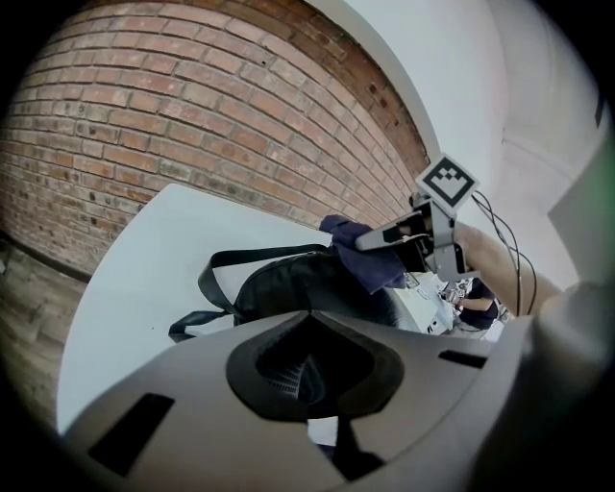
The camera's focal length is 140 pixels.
Does pixel [416, 172] appear closer to the camera than pixel [368, 266] in this picture? True or false?
Answer:
False
Please report the distance between the lens and pixel [436, 271]. [inches]
Answer:
6.0 inches
In this picture, how far from the camera is pixel [295, 199]? [inches]
Answer:
22.1 inches
Tell me how far it is between pixel [295, 199] and pixel [416, 172]. [inches]
Answer:
29.9 inches
